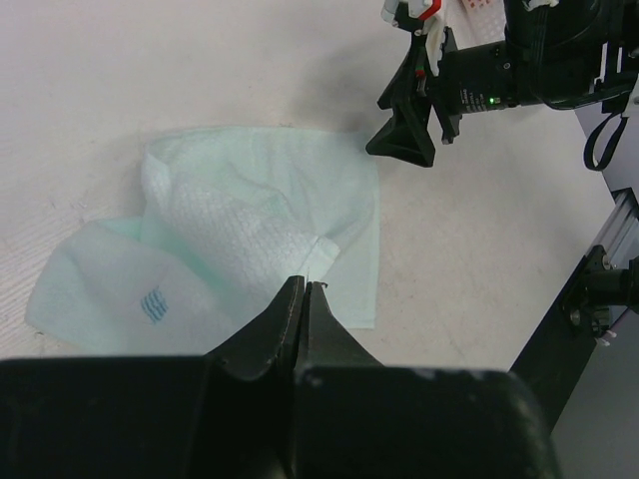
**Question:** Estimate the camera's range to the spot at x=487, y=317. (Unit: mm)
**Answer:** About 554 millimetres.

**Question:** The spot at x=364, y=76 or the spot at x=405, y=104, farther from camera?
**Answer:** The spot at x=364, y=76.

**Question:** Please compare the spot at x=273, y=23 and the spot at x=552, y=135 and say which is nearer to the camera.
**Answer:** The spot at x=273, y=23.

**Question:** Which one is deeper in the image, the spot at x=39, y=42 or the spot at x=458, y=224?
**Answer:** The spot at x=458, y=224.

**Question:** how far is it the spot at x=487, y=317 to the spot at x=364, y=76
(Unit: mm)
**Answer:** About 369 millimetres.

